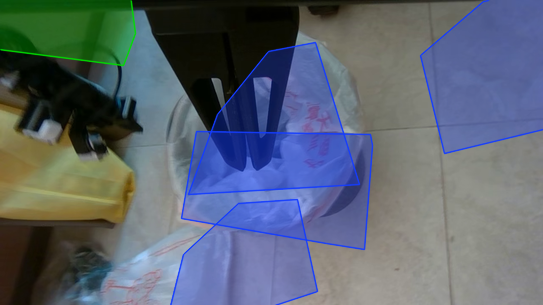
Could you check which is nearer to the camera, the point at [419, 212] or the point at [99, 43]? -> point at [419, 212]
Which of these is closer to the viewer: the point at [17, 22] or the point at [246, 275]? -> point at [246, 275]
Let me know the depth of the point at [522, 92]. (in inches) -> 18
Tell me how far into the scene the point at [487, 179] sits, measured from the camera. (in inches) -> 17
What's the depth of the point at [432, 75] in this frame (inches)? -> 20
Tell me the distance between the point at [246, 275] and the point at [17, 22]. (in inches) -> 41
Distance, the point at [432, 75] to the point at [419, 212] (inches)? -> 10
